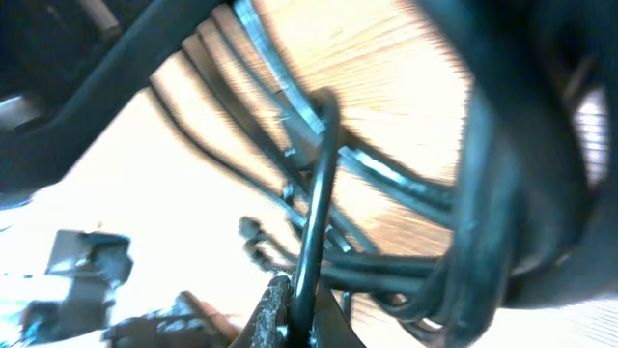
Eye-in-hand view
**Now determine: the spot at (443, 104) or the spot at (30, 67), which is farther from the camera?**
The spot at (443, 104), it's more distant.

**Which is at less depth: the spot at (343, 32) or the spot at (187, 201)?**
That would be the spot at (343, 32).

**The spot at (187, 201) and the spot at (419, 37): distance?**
Best guess: 54.8 cm.

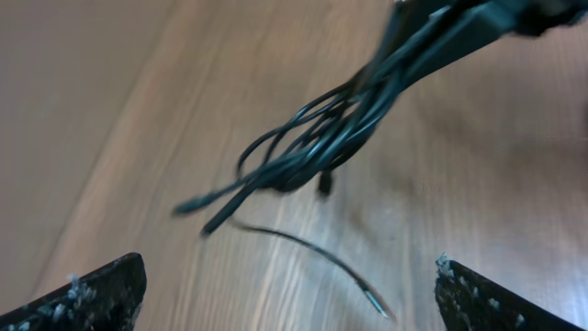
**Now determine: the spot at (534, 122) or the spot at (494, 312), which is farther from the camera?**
The spot at (534, 122), it's more distant.

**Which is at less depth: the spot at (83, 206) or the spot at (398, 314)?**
That would be the spot at (398, 314).

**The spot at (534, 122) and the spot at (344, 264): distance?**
Best guess: 28.8 cm.

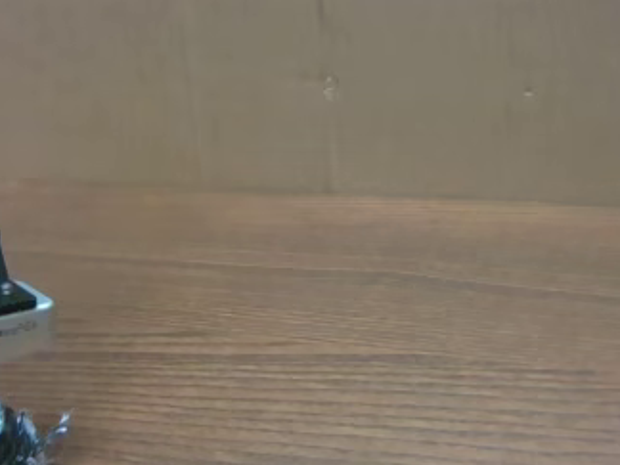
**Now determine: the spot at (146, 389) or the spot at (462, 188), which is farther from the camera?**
The spot at (462, 188), it's more distant.

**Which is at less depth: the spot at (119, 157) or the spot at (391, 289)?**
That would be the spot at (391, 289).

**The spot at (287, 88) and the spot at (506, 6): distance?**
Best guess: 22.4 cm.

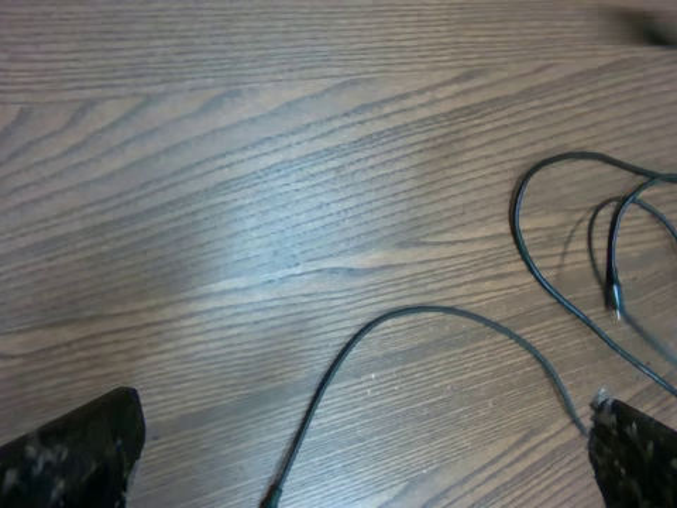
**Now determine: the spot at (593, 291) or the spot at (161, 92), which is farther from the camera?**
The spot at (593, 291), it's more distant.

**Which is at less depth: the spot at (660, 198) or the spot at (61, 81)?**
That would be the spot at (61, 81).

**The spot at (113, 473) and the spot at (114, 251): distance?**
Best guess: 21.4 cm.

